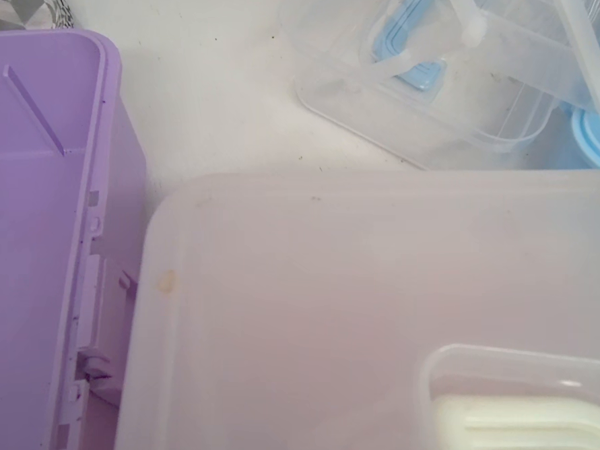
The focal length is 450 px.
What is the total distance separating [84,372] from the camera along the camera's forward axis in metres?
0.143

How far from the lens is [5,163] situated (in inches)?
10.62

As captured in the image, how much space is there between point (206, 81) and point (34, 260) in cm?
15.5

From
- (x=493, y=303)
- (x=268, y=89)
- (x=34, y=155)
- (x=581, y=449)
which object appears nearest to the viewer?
(x=581, y=449)

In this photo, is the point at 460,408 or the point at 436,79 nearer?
the point at 460,408

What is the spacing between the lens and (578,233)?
0.389ft

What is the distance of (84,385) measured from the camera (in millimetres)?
136

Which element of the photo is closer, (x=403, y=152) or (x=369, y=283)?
(x=369, y=283)

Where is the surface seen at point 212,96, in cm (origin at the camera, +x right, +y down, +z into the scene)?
(-5.9, -8.2, 31.2)

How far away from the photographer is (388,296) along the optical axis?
117mm

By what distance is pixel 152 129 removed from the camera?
11.61 inches

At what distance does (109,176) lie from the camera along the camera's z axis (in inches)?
7.07

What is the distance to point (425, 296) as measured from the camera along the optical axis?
0.385 feet

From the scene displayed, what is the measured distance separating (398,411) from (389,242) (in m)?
0.041

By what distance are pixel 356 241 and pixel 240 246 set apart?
0.031 meters

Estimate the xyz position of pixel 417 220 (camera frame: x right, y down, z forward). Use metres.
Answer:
(0.034, -0.001, 0.128)

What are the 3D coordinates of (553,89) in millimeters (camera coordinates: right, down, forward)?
(120, -60, 210)

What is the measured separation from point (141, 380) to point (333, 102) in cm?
24.3

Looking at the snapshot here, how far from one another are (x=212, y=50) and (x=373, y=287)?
10.63 inches

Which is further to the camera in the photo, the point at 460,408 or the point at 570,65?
the point at 570,65

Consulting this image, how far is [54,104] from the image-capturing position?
0.802ft

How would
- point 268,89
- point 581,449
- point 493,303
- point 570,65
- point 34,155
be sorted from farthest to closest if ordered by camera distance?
1. point 268,89
2. point 34,155
3. point 570,65
4. point 493,303
5. point 581,449

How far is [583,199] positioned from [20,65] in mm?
244
